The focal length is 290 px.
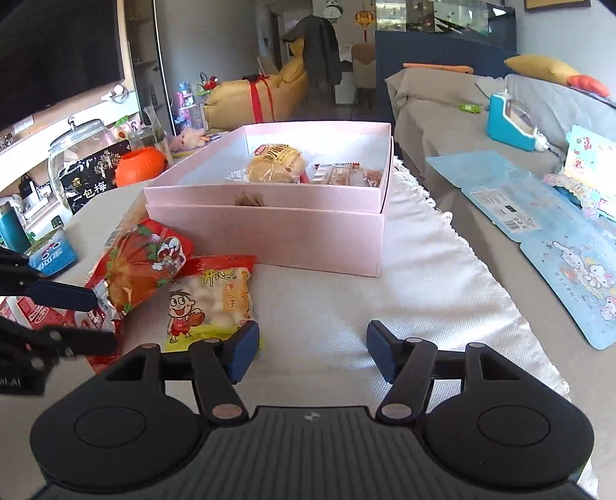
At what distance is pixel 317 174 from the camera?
29.5 cm

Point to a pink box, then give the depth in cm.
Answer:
(269, 230), 19.9 cm

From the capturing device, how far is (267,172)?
0.284 m

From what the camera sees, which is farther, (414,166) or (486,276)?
(414,166)

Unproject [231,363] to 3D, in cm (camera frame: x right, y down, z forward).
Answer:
(-2.7, 3.4, 8.8)

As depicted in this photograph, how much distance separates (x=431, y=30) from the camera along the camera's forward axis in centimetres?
130.2

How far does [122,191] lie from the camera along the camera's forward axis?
0.409m

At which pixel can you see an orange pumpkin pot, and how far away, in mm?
[140,167], 582 mm

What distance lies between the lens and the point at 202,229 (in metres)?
0.216

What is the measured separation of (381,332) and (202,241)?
16.7cm

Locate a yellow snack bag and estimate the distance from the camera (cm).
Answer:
(207,304), 16.9 cm

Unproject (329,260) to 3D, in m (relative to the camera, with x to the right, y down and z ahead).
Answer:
(0.012, 0.001, 0.201)

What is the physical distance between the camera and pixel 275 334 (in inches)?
6.62

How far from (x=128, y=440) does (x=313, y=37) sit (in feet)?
6.379

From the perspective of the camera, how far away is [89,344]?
0.380ft

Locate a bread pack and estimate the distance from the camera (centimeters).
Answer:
(275, 164), 29.1 centimeters

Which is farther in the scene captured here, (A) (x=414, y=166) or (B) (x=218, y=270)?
(A) (x=414, y=166)

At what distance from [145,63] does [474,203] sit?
284.8 cm

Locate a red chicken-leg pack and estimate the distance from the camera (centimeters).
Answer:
(143, 269), 17.6 centimeters

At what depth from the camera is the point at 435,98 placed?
50.19 inches

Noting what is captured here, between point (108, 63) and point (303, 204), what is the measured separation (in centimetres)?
260.0

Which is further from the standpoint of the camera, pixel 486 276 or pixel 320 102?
pixel 320 102
